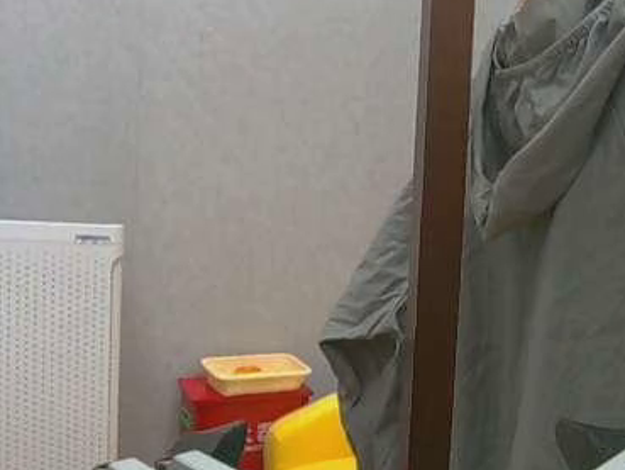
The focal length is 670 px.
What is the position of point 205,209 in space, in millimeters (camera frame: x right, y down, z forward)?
(-316, -73, 2049)

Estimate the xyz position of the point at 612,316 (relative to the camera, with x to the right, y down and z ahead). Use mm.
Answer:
(220, 59, 469)

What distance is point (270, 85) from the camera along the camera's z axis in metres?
2.106

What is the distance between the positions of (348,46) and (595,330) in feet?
6.080

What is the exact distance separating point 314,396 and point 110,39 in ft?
3.908

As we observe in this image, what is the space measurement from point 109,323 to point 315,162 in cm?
87.7

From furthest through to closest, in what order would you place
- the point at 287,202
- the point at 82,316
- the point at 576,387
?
the point at 287,202
the point at 82,316
the point at 576,387

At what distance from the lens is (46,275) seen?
1550mm

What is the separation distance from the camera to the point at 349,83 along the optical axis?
2211 millimetres

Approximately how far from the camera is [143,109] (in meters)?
1.964

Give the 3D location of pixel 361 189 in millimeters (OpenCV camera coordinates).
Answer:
(168, -151, 2250)

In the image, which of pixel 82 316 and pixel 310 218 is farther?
pixel 310 218

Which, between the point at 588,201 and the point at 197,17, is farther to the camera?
the point at 197,17

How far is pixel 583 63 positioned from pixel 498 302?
9.14 inches

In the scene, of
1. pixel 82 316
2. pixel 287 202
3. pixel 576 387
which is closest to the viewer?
pixel 576 387

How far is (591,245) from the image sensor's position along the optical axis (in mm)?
487

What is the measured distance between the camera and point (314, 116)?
2.168 metres

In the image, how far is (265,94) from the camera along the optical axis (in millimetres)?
2100

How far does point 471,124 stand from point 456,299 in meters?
0.168

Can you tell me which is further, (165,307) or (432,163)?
(165,307)

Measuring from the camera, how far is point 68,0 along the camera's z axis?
1.878 m

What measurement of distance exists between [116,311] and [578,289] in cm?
131.0

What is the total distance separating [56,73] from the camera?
1.874m
